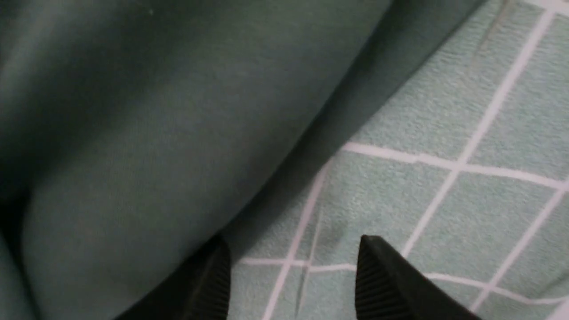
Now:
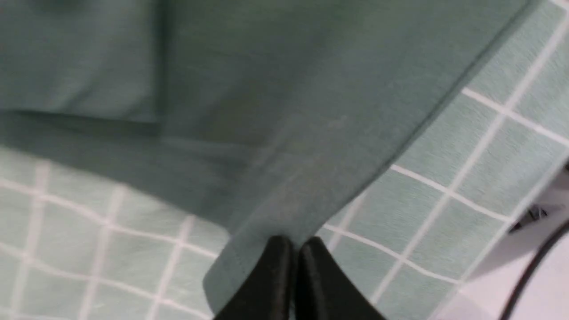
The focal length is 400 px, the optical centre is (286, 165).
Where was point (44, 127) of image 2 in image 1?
out of view
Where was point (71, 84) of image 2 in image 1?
out of view
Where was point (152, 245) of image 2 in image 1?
out of view
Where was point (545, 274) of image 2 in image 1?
out of view
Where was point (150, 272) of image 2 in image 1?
out of view
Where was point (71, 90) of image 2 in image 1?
out of view
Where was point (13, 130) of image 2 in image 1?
out of view
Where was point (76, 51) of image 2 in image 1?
out of view
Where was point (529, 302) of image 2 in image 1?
out of view
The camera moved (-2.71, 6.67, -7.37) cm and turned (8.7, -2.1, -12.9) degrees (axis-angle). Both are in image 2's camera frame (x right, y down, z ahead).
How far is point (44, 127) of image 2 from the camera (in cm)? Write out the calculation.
Same point in image 1: out of view, so can't triangulate
Estimated depth ≈ 20.7 cm
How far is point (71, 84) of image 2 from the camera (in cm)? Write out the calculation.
Same point in image 1: out of view, so can't triangulate
Estimated depth ≈ 19.2 cm
